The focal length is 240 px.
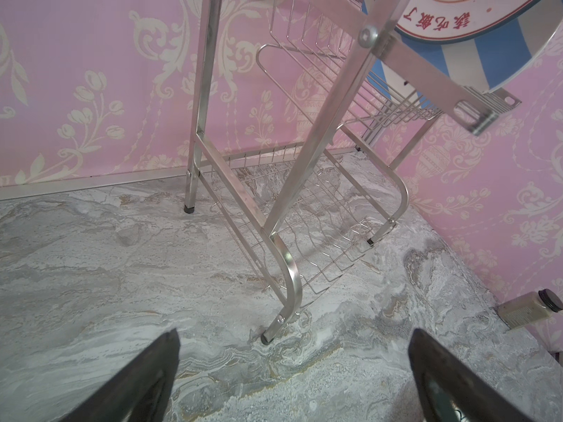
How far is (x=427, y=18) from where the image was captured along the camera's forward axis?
24.8cm

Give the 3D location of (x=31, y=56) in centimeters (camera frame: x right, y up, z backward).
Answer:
(-26.7, 15.5, -26.7)

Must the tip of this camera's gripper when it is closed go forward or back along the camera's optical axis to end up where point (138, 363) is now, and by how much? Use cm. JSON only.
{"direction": "back", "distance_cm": 1.9}

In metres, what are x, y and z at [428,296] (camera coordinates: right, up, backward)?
(0.314, -0.171, -0.491)

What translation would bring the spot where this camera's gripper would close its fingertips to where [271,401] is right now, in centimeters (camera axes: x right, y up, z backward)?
(-1.5, -16.4, -19.5)

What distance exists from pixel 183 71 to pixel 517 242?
0.823 meters

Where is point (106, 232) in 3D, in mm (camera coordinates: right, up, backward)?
(-240, -27, -341)

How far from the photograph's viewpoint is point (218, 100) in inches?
16.51

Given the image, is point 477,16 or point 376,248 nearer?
point 477,16

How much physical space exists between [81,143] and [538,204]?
36.22 inches

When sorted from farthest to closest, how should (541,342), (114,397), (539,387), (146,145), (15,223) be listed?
(541,342) > (539,387) > (146,145) > (15,223) > (114,397)

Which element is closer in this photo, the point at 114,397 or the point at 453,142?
the point at 114,397

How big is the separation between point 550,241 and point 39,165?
100.1 cm

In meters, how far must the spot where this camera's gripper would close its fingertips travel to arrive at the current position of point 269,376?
0.256

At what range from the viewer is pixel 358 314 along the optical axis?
15.89 inches

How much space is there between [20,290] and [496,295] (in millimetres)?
923

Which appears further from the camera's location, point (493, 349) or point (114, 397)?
point (493, 349)

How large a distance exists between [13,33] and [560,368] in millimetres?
1057

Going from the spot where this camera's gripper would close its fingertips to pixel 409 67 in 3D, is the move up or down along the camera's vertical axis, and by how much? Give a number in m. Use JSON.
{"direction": "up", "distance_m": 0.122}

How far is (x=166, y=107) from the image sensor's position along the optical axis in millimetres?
382

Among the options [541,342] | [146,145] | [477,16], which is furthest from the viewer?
[541,342]

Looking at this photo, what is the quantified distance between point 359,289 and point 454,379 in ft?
1.287

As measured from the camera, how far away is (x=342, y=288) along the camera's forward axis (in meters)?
0.426

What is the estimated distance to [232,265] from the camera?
37.9cm

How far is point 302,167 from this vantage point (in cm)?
18.5

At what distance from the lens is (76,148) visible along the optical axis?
360 mm

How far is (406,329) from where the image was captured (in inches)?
16.60
